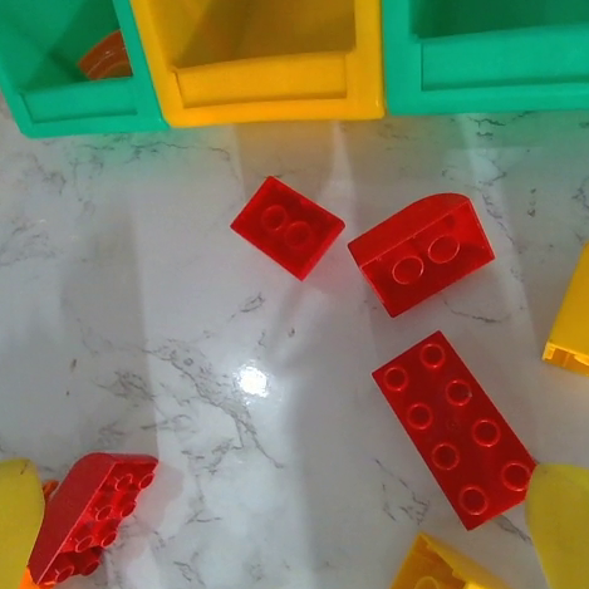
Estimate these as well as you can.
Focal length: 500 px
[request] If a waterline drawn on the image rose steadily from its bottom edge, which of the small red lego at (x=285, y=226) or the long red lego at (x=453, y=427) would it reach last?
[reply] the small red lego
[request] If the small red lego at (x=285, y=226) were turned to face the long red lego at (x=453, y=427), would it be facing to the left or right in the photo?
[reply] right
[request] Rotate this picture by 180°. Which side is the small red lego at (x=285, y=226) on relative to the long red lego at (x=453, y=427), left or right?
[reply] right
